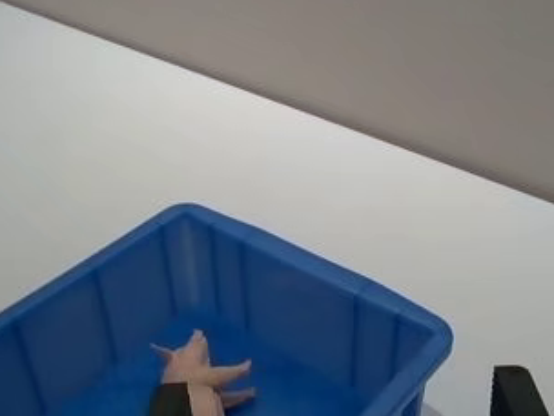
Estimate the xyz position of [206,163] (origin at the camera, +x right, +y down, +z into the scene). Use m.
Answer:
(-0.056, -0.036, 0.588)

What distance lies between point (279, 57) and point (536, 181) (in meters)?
0.258

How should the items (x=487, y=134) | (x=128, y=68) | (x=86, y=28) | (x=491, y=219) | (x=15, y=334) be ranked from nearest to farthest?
(x=15, y=334), (x=491, y=219), (x=487, y=134), (x=128, y=68), (x=86, y=28)

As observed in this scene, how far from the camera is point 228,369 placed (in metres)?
0.363

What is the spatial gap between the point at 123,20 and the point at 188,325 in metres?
0.465

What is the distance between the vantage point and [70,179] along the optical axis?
1.876 feet

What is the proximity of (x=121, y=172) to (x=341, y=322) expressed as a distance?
0.912ft

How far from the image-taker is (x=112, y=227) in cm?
52.0

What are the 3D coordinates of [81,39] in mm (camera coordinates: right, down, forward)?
(-216, -187, 811)

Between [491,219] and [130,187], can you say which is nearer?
[491,219]

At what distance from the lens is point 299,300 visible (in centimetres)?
37.8

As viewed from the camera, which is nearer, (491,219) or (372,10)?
(491,219)

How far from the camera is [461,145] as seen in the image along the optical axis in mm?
573

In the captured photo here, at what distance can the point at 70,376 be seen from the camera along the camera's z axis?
1.234 feet

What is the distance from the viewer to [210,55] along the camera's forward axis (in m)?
0.721

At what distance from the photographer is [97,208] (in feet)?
1.765

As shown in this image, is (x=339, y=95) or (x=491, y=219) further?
(x=339, y=95)

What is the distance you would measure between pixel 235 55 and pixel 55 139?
0.189 m

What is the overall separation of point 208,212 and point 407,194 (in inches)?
7.71

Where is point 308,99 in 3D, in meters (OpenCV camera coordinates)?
(0.030, -0.099, 0.659)

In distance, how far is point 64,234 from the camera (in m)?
0.514

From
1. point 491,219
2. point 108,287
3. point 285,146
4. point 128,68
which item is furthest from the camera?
point 128,68

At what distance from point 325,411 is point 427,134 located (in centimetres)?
29.1
